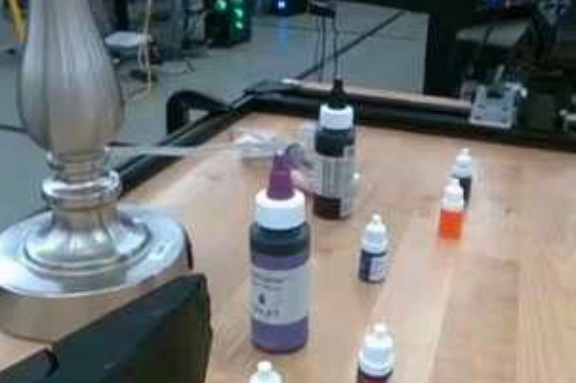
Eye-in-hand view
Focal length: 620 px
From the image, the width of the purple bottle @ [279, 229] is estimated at 0.032 m.
